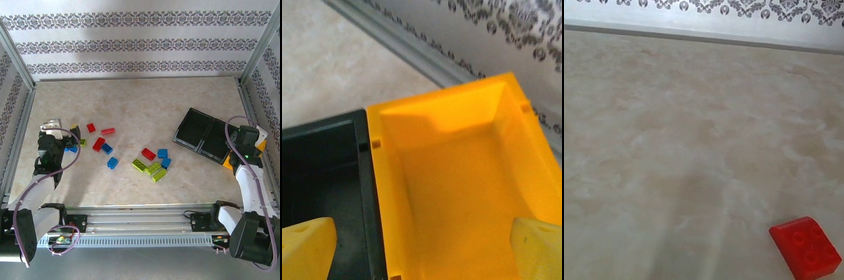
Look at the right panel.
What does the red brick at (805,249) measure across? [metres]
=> about 0.035 metres
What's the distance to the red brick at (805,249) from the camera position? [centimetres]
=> about 24.9 centimetres
